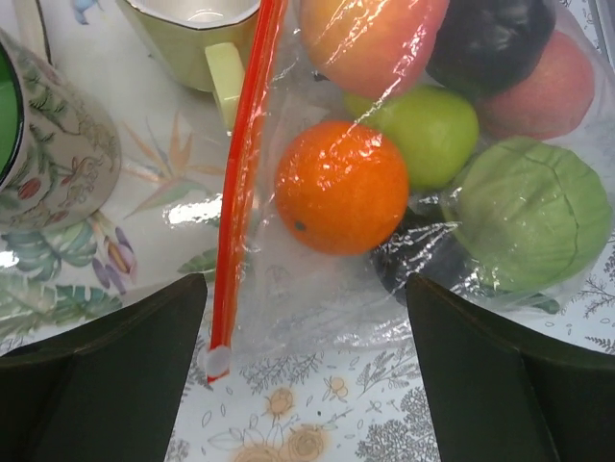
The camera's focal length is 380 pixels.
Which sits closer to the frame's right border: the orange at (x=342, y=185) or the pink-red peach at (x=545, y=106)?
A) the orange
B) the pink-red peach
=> B)
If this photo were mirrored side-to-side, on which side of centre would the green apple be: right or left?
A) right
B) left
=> B)
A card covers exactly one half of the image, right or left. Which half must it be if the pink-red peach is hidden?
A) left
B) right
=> B)
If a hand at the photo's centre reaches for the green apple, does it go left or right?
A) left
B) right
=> B)
